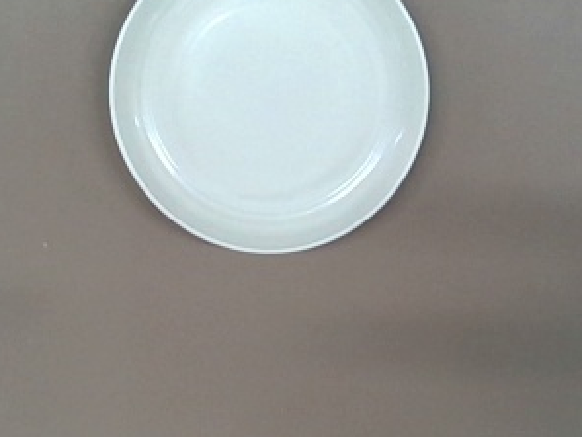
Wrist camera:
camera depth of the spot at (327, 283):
0.53 m.
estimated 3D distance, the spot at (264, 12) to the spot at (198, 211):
0.13 m.
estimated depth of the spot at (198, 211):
0.50 m.
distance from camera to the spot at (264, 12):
0.48 m.
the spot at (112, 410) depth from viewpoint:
0.55 m.
